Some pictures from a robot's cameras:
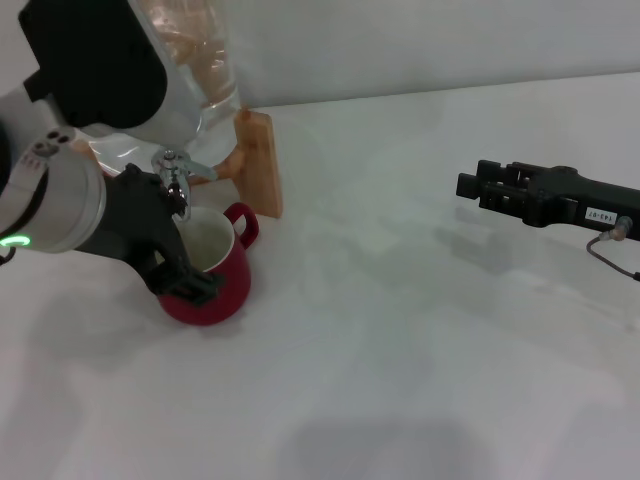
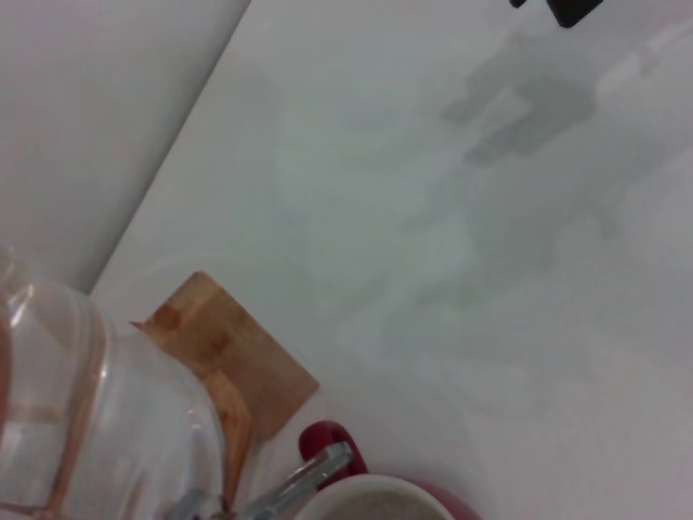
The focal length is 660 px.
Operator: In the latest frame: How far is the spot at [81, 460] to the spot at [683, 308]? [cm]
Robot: roughly 28.9 cm
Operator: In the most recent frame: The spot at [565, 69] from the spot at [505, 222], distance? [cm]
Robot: roughly 11.4 cm
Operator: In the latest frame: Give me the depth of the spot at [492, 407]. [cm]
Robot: roughly 33.9 cm
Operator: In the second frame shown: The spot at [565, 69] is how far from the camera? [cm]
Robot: roughly 41.7 cm
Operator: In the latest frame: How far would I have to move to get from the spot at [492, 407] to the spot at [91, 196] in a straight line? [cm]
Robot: roughly 28.6 cm
